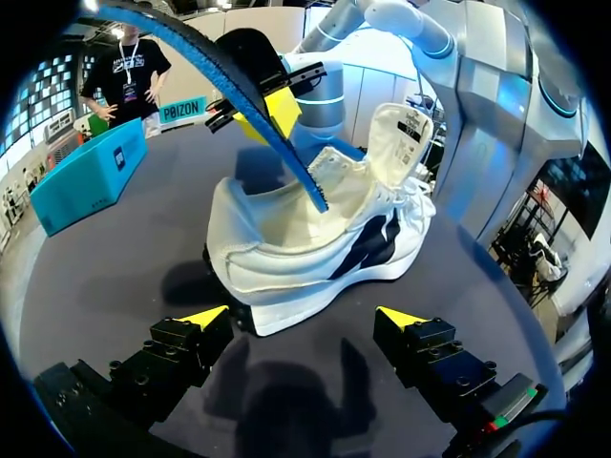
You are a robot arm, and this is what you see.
Give me the range from the camera to the spot at x=145, y=316.

6.0 inches

Give me the range from the camera to the spot at x=288, y=320.

6.5 inches

Give me the range from the camera to the spot at x=354, y=187.

7.9 inches

Give me the range from the camera to the spot at x=432, y=109.

71.2 inches

Give me the range from the camera to the spot at x=328, y=385.

5.2 inches

